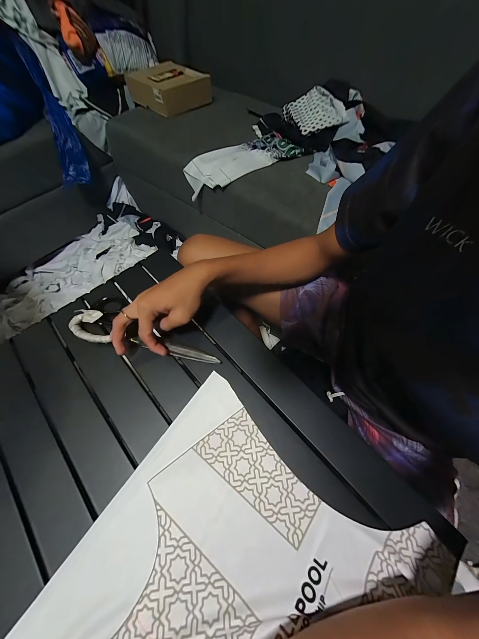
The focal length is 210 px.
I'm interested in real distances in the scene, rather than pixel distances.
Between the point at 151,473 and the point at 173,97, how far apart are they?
3.492 feet

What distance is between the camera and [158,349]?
0.297 metres

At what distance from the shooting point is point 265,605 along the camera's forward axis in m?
0.206

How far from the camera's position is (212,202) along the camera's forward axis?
60.0 centimetres

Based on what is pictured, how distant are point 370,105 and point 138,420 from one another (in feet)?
3.558

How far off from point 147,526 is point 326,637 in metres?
0.190

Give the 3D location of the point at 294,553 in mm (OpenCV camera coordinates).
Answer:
(59, 249, 226)

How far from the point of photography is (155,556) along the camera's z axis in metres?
0.224

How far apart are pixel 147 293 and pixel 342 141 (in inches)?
27.05

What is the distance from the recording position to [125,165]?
857 mm

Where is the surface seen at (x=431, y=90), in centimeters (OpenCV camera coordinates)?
(63.0, -75.3, 69.6)

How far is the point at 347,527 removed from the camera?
0.234m

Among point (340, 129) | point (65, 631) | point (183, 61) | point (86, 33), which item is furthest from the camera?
point (183, 61)

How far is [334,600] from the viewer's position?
20.5 cm

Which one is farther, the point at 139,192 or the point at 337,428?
the point at 139,192

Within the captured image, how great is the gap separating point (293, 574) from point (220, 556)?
0.077 meters

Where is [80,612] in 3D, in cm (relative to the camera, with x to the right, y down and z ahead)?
(-15.4, 28.5, 20.6)

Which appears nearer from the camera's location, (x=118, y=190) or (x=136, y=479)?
(x=136, y=479)

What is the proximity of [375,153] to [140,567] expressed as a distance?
92.7 cm

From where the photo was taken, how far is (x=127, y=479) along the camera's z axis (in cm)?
25.4

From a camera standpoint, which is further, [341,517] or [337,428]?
[337,428]

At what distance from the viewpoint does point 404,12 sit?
61.8cm

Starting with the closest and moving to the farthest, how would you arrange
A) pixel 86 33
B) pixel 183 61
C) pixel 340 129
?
pixel 340 129 < pixel 86 33 < pixel 183 61
